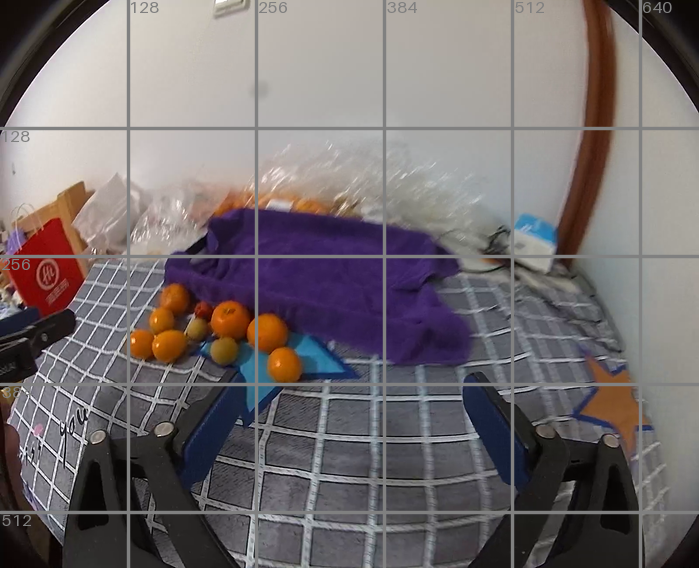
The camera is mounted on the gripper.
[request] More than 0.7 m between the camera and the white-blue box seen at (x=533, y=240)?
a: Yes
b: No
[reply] b
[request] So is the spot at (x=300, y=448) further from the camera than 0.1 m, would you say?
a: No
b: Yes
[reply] b
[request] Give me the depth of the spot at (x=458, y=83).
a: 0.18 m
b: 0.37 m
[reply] b
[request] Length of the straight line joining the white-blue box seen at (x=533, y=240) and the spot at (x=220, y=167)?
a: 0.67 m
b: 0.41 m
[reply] a
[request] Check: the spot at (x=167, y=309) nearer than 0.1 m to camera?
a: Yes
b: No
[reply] b
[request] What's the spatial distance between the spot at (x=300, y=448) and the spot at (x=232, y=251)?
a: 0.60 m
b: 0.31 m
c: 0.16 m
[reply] b
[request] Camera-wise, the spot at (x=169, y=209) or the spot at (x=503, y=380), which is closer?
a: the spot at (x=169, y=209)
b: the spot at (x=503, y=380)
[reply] b
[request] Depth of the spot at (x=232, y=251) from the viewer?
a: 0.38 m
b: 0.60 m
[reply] a
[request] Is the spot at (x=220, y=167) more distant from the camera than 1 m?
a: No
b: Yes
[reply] a
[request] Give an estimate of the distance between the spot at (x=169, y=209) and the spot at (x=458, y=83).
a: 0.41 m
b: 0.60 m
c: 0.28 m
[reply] b
